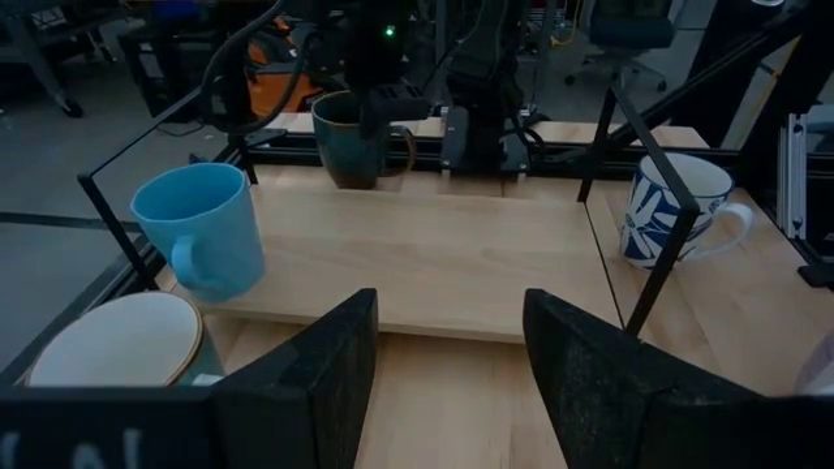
Prompt: gripper close to the light blue mug located at x=189, y=232: should it move right or left to line up?
Response: Left

Prompt: Imagine the robot picked up the teal mug located at x=352, y=154 and placed it at the light blue mug located at x=189, y=232. Would it have moved the object closer to the camera or farther from the camera?
Response: Closer

Prompt: State whether the teal mug located at x=352, y=154 appears to the right or left of the fingertips in the image.
Response: Left

Prompt: Toward the light blue mug located at x=189, y=232, does the teal mug located at x=352, y=154 need to move up or down in the image?
Response: Down

